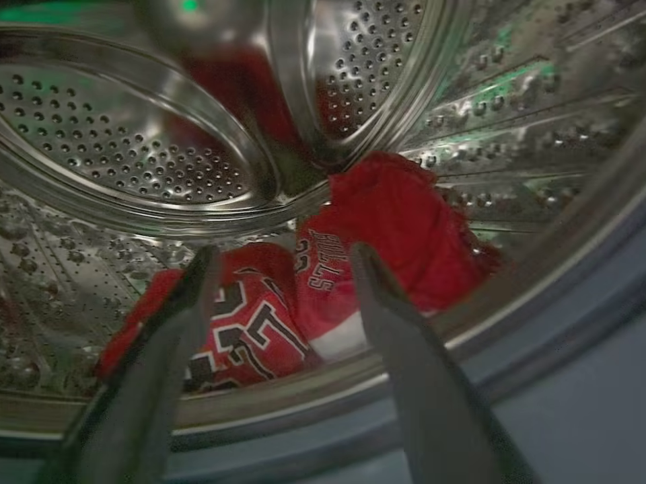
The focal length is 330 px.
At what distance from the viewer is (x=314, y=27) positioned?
355 millimetres

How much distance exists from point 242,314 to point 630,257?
223 millimetres

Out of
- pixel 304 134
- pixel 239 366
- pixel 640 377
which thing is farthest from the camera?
pixel 304 134

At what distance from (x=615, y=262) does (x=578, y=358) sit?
1.74 inches

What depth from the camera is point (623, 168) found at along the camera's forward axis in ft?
0.518

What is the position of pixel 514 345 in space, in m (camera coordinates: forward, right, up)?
(0.175, 0.095, -0.052)

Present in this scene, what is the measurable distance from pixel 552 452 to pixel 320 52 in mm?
389

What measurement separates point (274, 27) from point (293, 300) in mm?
284

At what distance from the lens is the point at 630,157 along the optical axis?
0.513 ft

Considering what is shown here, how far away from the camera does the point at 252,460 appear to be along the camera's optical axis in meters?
0.174

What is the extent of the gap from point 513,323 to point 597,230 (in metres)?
0.058

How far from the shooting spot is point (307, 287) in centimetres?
27.2

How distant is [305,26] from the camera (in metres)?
0.350

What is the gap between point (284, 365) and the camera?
23.7 cm

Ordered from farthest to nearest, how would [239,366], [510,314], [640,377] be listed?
[239,366] → [510,314] → [640,377]

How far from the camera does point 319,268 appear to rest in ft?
0.913

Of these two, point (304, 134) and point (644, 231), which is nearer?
point (644, 231)

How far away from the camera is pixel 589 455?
0.137 metres

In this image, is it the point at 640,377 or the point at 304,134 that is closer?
the point at 640,377

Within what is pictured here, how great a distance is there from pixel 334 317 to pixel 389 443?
9.6cm

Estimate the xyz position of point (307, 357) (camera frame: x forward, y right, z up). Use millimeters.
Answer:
(241, -12, -83)

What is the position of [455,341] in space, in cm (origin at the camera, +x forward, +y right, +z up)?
(19.6, 7.4, -5.6)
